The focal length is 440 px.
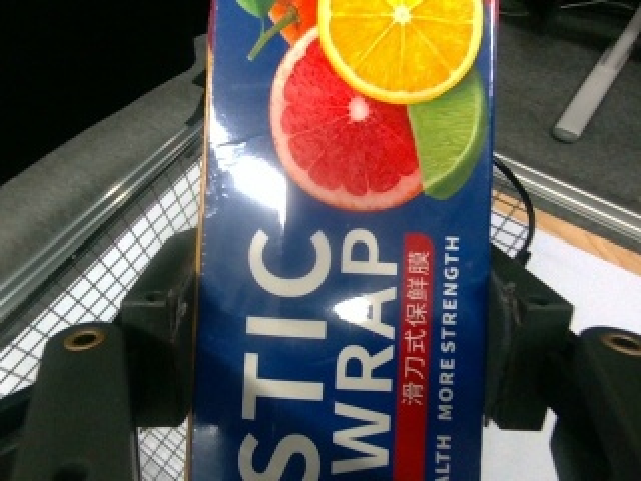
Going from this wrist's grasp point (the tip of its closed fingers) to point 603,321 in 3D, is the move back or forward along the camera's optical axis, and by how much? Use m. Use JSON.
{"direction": "forward", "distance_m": 0.262}

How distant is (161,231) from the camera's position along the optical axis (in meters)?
0.412

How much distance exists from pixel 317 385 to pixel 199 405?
20mm

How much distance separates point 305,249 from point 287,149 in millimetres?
17

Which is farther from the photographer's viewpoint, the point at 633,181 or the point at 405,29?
the point at 633,181

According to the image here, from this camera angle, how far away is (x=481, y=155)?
0.074m

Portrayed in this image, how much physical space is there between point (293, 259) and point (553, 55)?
1791 mm

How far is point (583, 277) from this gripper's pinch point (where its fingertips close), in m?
0.364

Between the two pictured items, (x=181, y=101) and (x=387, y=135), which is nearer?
(x=387, y=135)

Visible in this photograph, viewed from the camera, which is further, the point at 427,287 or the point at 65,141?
the point at 65,141

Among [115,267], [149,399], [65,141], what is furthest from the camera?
[65,141]

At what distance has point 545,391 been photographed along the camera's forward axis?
6.8 cm

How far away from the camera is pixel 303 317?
0.233 ft

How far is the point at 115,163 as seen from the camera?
126.5cm

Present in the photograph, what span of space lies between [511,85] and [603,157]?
0.363 m

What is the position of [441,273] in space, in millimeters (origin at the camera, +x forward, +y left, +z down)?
(73, -20, 5)

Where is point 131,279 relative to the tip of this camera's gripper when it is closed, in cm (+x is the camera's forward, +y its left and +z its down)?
(27.1, 17.2, 2.9)

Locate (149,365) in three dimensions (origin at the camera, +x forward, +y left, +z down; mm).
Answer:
(64, 26, 19)

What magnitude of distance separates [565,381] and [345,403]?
0.103ft

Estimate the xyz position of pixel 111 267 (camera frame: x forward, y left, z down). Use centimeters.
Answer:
(39.0, 19.6, 2.5)

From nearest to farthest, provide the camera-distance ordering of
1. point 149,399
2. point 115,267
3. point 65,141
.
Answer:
point 149,399
point 115,267
point 65,141

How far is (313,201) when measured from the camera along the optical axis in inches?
2.84

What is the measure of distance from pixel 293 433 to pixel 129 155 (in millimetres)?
1380

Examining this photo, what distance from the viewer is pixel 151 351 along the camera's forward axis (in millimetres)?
63

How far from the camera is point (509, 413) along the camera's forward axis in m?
0.070

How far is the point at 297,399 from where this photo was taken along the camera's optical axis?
0.224 ft

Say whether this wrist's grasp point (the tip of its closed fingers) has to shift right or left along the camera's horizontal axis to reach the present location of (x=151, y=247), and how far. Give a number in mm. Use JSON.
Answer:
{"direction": "left", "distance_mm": 160}
